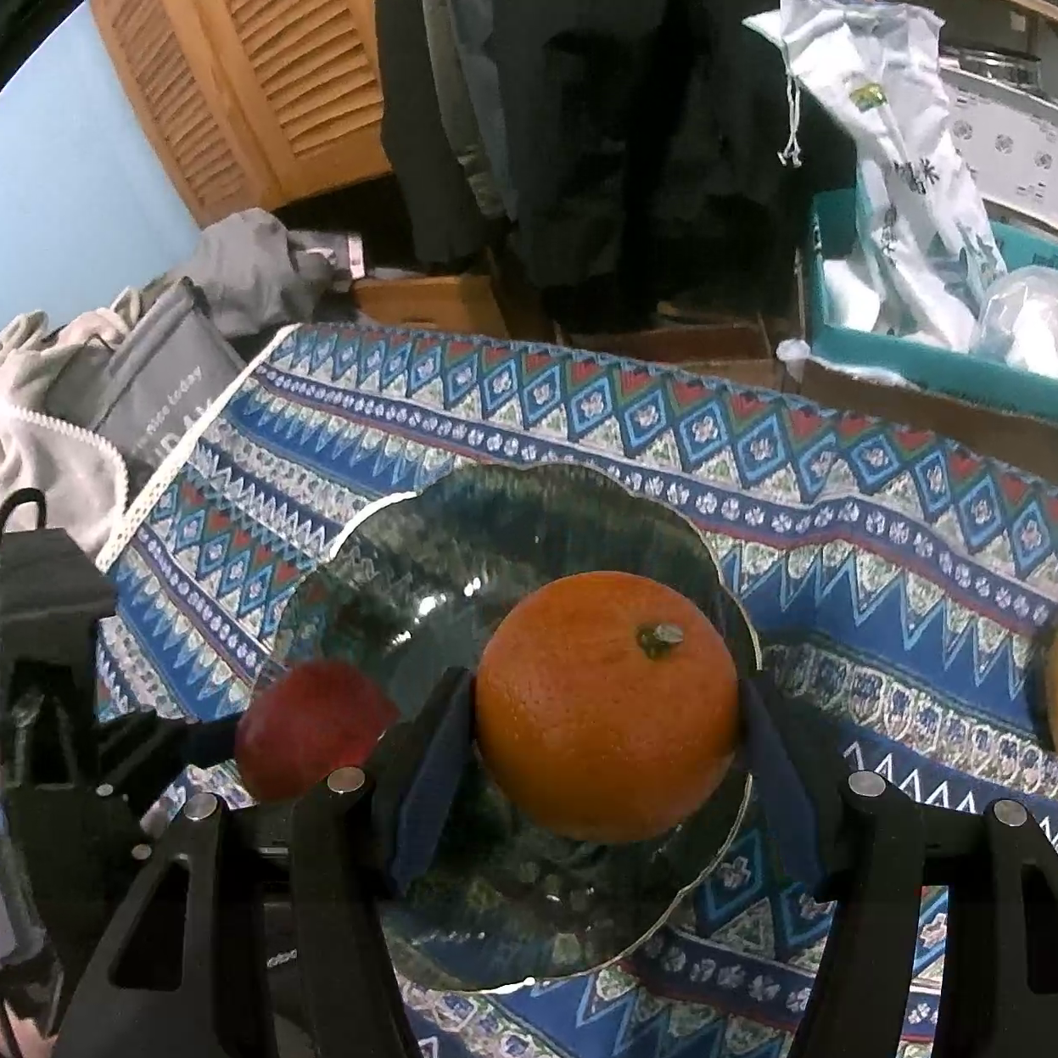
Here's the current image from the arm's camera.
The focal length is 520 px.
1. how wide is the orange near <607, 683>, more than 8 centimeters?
no
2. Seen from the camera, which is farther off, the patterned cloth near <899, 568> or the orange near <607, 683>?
patterned cloth
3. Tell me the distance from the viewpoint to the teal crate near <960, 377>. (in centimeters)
32.8
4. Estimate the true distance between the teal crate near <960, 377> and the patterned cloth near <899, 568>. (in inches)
9.3
